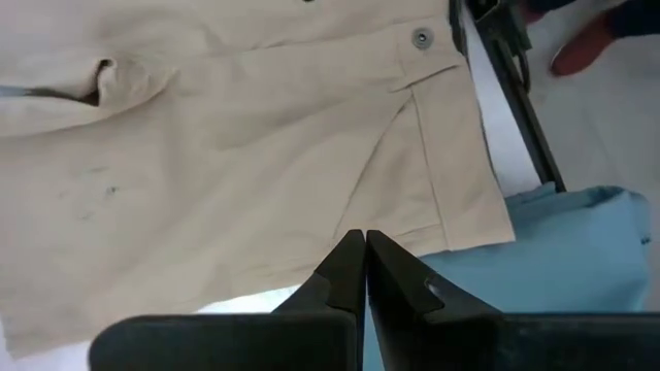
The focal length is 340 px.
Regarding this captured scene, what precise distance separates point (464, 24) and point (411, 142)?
122 mm

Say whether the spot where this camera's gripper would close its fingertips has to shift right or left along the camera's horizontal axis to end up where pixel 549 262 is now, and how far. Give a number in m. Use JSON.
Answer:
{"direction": "right", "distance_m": 0.172}

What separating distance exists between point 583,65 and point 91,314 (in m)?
1.40

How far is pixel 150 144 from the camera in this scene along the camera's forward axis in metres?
0.34

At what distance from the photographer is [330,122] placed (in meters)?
0.33

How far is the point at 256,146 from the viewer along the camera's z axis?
333 millimetres

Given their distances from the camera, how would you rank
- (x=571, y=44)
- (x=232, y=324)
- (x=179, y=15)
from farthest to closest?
(x=571, y=44) → (x=179, y=15) → (x=232, y=324)

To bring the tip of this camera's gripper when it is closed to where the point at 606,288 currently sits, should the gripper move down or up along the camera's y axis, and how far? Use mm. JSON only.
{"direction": "down", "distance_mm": 64}

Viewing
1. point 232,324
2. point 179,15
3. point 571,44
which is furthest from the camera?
point 571,44

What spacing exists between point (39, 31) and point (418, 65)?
373 mm

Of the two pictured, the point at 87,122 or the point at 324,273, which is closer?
the point at 324,273

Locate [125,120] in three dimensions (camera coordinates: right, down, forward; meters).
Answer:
(-0.209, -0.069, 0.333)

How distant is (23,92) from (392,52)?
37.3 centimetres

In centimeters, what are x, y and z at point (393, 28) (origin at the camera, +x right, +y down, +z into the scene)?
(5.8, -15.4, 32.0)

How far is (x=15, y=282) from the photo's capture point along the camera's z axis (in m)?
0.35

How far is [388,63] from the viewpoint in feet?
1.06

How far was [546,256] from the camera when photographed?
27.9 cm

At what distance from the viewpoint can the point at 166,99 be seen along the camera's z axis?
331 mm

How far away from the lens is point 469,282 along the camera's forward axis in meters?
0.29

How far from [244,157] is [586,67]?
123.6 cm

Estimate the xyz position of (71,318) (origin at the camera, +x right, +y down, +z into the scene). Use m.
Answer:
(-0.280, 0.140, 0.354)

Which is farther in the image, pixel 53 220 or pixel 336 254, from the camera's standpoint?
pixel 53 220

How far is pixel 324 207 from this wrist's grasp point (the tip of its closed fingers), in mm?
221

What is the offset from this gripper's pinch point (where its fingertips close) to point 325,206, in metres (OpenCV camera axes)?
(-0.018, -0.001, 0.220)

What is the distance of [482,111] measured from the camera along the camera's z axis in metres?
0.32

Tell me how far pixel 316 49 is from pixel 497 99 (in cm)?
18.2

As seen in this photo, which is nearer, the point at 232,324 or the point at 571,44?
the point at 232,324
